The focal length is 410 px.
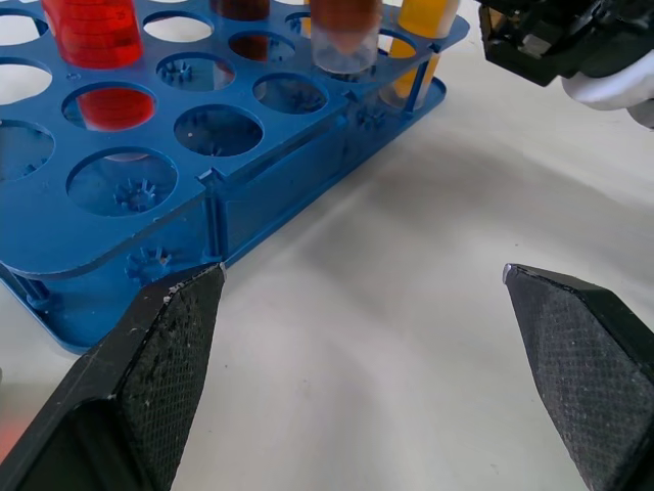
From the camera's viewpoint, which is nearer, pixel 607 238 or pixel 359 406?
pixel 359 406

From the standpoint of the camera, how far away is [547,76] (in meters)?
0.144

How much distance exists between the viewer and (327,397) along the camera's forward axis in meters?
0.131

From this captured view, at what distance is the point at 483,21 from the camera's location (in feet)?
0.496

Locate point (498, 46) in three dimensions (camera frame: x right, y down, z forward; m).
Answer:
(0.062, -0.072, 0.144)

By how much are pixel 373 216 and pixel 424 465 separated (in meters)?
0.104

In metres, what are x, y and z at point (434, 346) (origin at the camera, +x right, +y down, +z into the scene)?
(0.040, 0.037, 0.148)

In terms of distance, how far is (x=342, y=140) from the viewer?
17.6 centimetres

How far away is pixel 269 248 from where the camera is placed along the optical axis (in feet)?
0.550

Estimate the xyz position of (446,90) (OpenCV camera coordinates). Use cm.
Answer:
(7.7, -10.1, 26.0)

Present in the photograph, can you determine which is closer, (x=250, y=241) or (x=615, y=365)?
(x=615, y=365)

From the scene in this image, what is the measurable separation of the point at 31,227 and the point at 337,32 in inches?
4.94

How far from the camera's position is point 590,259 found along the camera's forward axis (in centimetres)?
18.9

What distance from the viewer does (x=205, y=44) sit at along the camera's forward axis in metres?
0.170

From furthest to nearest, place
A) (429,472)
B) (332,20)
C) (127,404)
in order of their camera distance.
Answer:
(332,20), (429,472), (127,404)

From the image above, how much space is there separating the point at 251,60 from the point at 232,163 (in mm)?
65

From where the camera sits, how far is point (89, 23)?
138 mm

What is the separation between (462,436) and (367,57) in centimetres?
14.8

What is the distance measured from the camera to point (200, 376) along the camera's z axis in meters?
0.084

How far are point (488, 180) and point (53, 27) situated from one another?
203 millimetres

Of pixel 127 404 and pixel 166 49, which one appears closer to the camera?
pixel 127 404

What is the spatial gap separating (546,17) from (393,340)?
0.118m

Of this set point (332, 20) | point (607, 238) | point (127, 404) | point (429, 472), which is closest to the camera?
point (127, 404)
